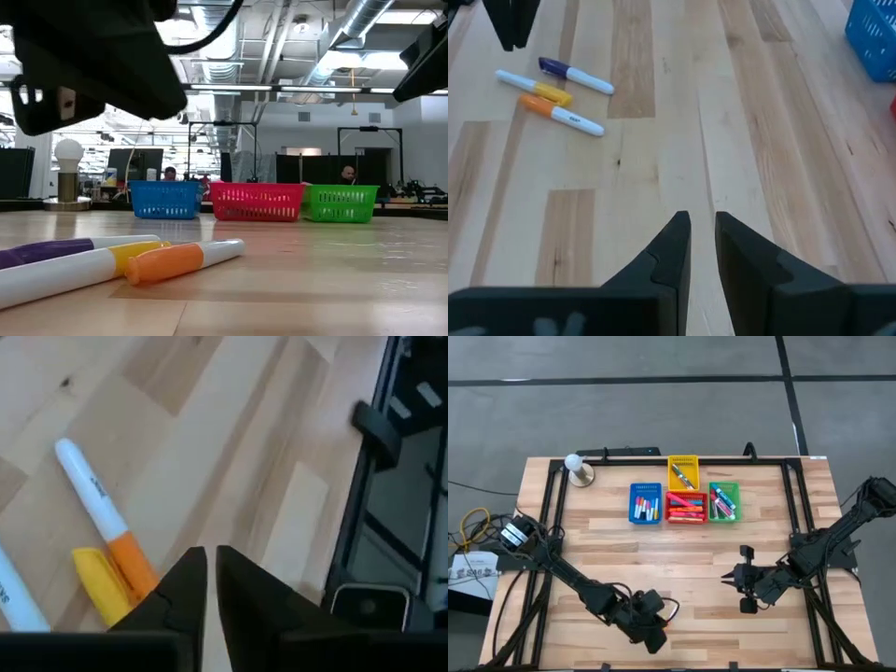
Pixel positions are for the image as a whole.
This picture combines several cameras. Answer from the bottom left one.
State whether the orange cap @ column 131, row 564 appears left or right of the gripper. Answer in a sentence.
Horizontally, the orange cap @ column 131, row 564 is offset from the gripper to the left.
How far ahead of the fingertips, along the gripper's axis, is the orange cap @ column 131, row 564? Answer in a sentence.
Along the gripper's pointing direction, the orange cap @ column 131, row 564 lies ahead of the fingertips by 4.1 cm.
